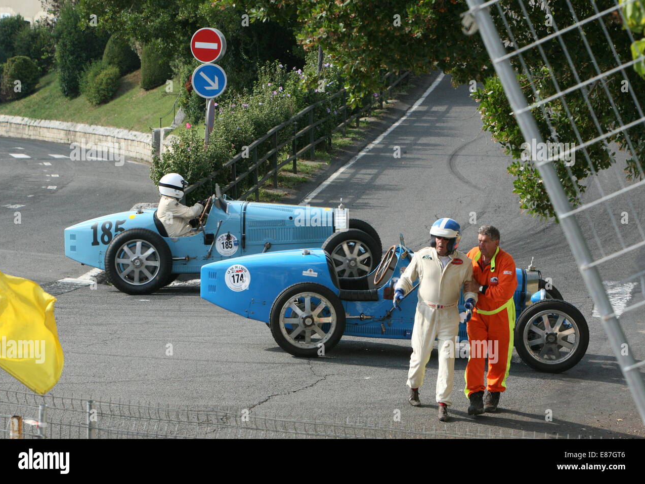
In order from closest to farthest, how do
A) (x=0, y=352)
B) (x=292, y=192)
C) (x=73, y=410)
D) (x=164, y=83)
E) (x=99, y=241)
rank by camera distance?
1. (x=0, y=352)
2. (x=73, y=410)
3. (x=99, y=241)
4. (x=292, y=192)
5. (x=164, y=83)

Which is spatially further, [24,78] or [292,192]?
[24,78]

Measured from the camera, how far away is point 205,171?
47.6 feet

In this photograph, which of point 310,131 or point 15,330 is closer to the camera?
point 15,330

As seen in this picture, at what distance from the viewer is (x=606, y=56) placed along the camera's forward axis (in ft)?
24.9

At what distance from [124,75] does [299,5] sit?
31.7 m

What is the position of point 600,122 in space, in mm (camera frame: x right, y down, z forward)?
(2616, -1125, 7788)

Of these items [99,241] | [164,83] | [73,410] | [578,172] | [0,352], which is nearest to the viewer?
[0,352]

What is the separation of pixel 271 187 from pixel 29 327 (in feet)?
43.5

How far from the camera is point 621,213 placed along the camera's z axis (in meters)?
14.8

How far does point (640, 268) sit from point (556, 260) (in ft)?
4.05

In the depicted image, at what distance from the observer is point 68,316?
9.90 metres

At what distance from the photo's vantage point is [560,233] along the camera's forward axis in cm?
1394

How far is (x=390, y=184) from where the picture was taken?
701 inches

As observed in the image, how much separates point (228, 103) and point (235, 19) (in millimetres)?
7267

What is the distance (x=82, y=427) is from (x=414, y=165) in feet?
46.8

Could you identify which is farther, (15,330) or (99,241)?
(99,241)

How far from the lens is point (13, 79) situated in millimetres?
41423

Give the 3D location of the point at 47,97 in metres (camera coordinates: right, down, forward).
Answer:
(-13.29, -6.96, 40.05)

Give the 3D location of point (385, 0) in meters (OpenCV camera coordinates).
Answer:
(0.63, -2.40, 8.23)

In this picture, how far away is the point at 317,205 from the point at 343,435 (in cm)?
1042

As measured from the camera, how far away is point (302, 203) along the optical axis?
16.5 m

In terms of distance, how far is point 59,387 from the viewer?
7.30m
